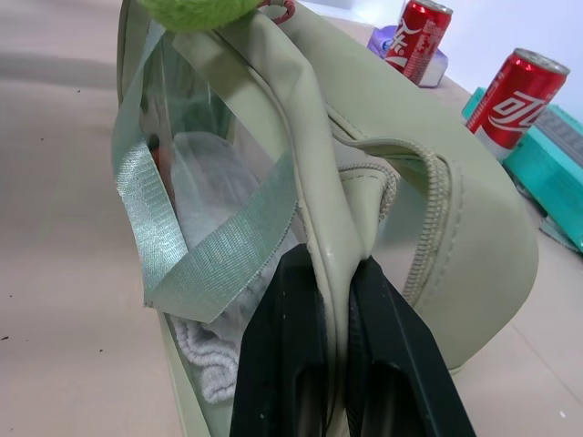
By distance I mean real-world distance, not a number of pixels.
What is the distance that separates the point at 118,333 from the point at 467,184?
7.38 inches

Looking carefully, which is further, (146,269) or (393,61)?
(393,61)

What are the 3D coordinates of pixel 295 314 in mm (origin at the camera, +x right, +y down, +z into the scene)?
(1, 17, 63)

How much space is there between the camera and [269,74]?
11.2 centimetres

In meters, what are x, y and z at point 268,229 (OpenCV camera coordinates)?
(-0.005, 0.003, 0.103)

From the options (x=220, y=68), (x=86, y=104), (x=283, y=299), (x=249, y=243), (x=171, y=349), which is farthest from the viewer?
(x=86, y=104)

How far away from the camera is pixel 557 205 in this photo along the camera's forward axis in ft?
1.242

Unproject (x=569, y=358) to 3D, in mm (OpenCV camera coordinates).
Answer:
(204, 101, 260)

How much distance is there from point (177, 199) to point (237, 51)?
8.7 centimetres

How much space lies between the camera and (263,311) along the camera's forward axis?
0.220ft

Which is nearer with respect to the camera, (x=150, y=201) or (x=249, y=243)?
(x=249, y=243)

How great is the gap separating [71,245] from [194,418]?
0.133 m

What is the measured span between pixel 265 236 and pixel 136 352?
0.131m

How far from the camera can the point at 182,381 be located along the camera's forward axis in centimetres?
18.2

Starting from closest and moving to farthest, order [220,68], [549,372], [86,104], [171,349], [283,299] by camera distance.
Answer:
1. [283,299]
2. [220,68]
3. [171,349]
4. [549,372]
5. [86,104]

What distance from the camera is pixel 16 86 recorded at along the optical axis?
0.330 meters

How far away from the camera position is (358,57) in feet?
0.437

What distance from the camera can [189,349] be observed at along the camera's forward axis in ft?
0.569

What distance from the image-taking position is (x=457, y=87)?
2.244ft

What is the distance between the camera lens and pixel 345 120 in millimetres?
116

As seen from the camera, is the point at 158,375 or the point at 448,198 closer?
the point at 448,198

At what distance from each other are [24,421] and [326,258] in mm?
171

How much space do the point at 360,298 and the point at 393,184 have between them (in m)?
0.038
